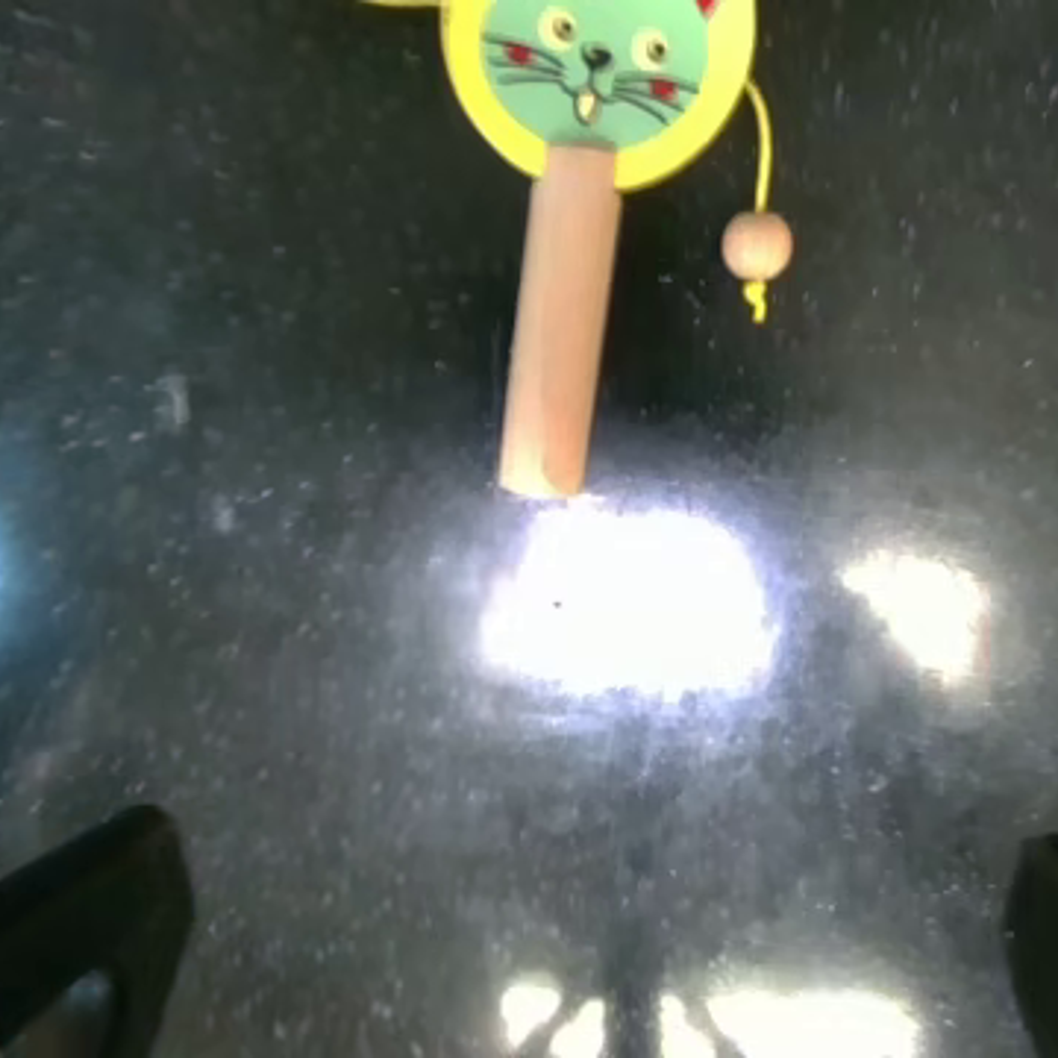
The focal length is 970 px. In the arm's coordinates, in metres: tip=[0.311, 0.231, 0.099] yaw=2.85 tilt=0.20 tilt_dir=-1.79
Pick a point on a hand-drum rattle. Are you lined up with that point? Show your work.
Hand-drum rattle: pixel (551, 324)
Going straight down, the gripper lands at: (624, 570)
Error right in the image ~ -0.012 m
Error up in the image ~ 0.047 m
Image right, in the arm's axes = (cos(yaw), sin(yaw)) = (cos(2.85), sin(2.85)) = (-0.958, 0.287)
Image up, in the arm's axes = (-sin(yaw), cos(yaw)) = (-0.287, -0.958)
Move = error right * image right + error up * image up = -0.012 * (-0.958, 0.287) + 0.047 * (-0.287, -0.958) = (-0.002, -0.048) m
Target = tip + move = (0.311, 0.231) + (-0.002, -0.048) = (0.309, 0.183) m
Length of the move = sqrt((-0.002)**2 + (-0.048)**2) = 0.048 m
Lined up (within 0.02 m)? 0.048 >= 0.02, so no
